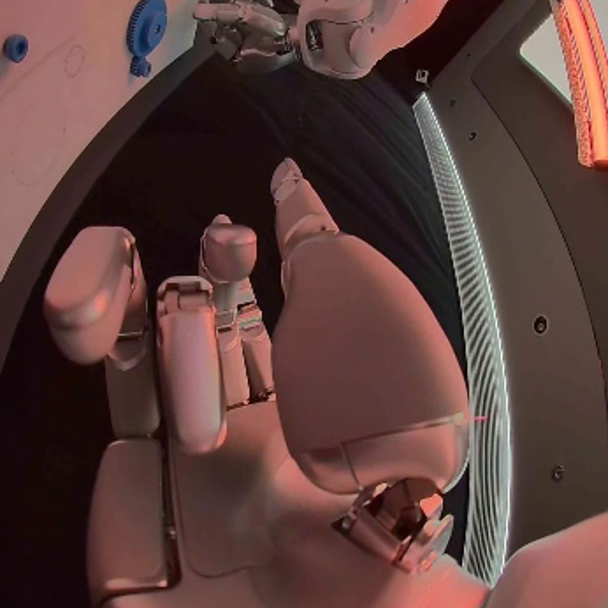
more distant of the surface at <396, 76> / the surface at <480, 130>	the surface at <396, 76>
the surface at <429, 115> range from camera	7.5 feet
the surface at <494, 311> camera distance	3.9 feet
